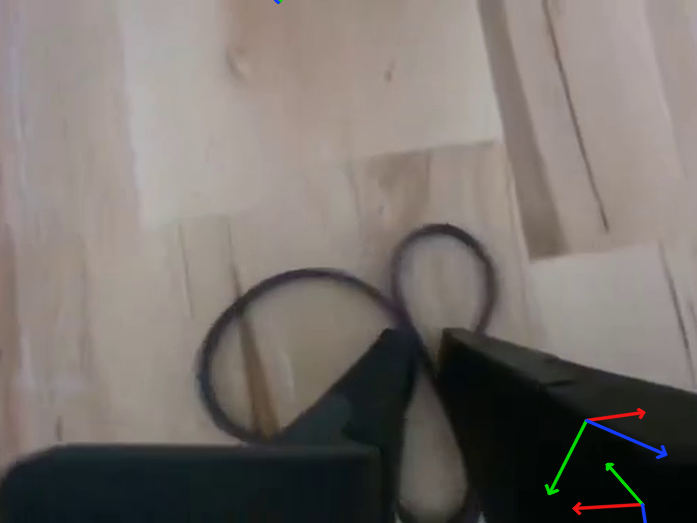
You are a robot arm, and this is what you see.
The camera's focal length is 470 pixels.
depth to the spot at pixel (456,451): 9.1cm
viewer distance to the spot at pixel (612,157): 9.3cm
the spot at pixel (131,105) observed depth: 9.4cm
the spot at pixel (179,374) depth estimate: 9.0cm
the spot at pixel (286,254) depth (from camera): 9.2cm
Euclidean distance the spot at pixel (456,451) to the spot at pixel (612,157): 6.7cm
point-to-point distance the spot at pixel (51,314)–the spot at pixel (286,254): 4.5cm
